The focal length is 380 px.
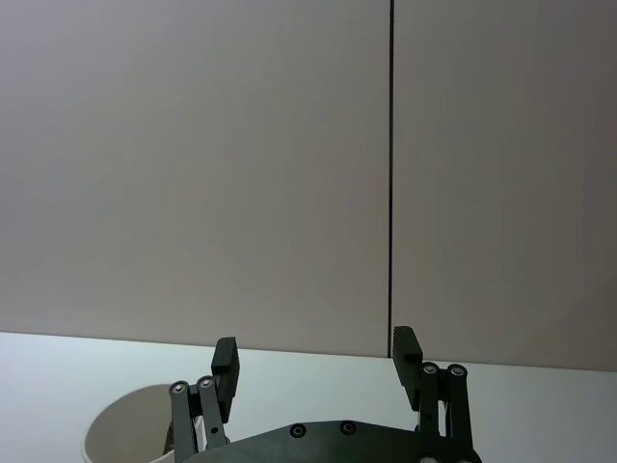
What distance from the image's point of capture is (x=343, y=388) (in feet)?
1.560

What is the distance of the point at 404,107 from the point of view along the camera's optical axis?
418 millimetres

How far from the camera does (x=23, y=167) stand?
0.539m

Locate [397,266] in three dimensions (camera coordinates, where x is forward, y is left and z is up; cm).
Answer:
(48.1, -11.6, -4.4)

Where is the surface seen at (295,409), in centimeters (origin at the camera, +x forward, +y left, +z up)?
(44.7, 1.2, -21.0)

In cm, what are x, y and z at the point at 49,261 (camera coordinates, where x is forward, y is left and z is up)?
(58.8, 40.0, -4.7)

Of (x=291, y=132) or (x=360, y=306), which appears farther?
(x=360, y=306)

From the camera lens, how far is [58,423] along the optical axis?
45.1 centimetres

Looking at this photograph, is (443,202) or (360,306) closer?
(443,202)

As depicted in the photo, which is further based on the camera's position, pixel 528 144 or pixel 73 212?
pixel 73 212

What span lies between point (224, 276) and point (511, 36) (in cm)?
44.1

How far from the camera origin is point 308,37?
41.4 centimetres

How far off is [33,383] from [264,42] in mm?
547

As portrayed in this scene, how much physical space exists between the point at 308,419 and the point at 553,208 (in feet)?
1.192

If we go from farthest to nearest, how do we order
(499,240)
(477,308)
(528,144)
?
(477,308) > (499,240) > (528,144)

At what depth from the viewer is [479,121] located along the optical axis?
406mm

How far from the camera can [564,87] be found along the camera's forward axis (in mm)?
379

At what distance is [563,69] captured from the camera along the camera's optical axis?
37.4 cm

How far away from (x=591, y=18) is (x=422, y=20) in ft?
0.503

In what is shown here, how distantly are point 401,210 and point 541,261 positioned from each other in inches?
6.79

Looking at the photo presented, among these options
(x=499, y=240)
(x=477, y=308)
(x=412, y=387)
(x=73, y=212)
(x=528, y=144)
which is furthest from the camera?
(x=73, y=212)

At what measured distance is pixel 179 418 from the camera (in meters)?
0.131

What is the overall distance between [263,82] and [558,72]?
30.8cm
